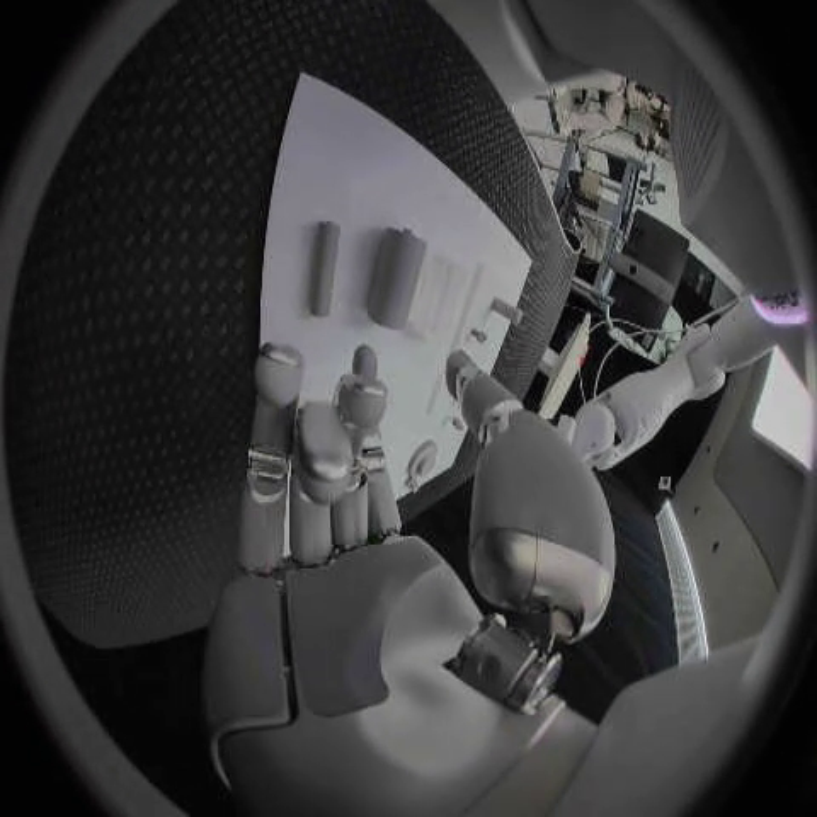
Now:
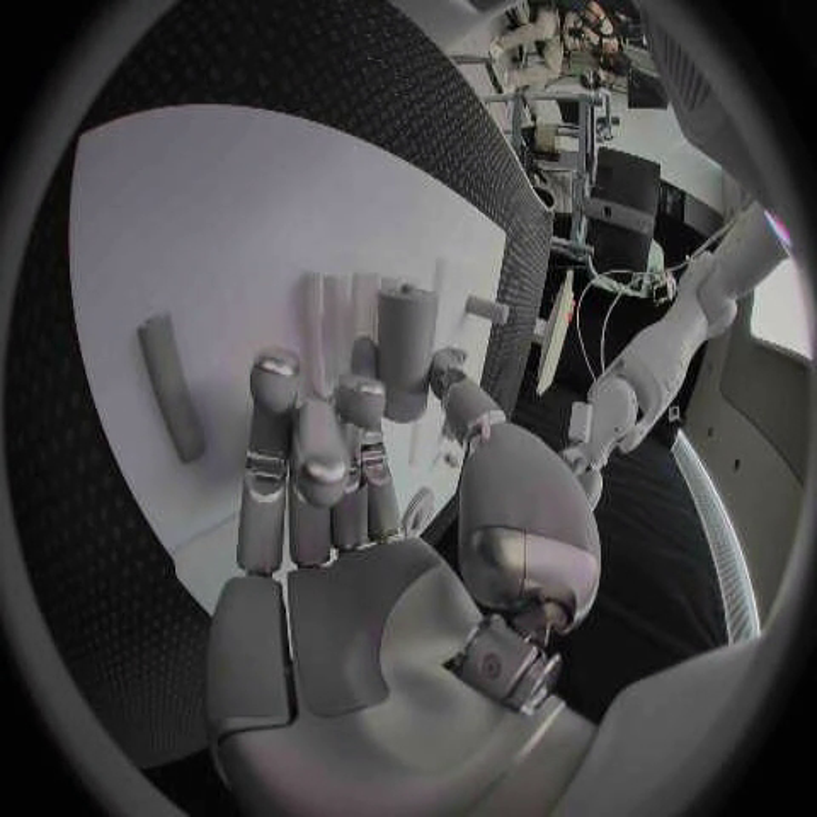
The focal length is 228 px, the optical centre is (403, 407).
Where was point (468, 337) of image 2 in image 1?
[490, 327]
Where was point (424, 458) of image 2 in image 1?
[436, 415]
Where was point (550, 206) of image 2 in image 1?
[576, 249]
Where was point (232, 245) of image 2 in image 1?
[370, 203]
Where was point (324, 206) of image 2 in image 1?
[421, 203]
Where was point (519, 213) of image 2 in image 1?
[546, 246]
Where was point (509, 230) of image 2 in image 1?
[535, 258]
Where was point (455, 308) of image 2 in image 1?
[482, 305]
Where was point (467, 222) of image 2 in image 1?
[502, 242]
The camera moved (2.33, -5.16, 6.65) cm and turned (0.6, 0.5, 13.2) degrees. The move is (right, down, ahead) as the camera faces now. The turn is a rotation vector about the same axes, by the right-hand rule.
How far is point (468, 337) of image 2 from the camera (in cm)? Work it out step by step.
Match in image 1: (490, 327)
Lens distortion: too large to triangulate
Depth ≈ 25.6 cm
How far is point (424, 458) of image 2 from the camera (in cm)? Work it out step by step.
Match in image 1: (436, 415)
Lens distortion: too large to triangulate
Depth ≈ 27.7 cm
